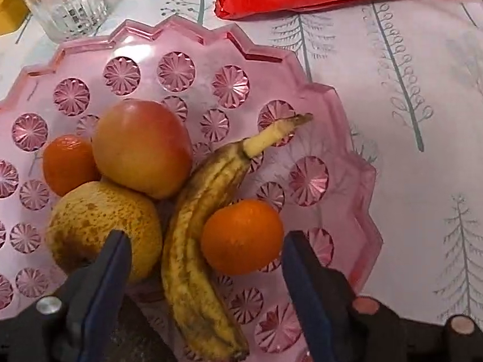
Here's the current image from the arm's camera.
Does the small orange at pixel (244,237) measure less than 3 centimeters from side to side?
No.
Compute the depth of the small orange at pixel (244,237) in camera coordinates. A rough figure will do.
0.17 meters.
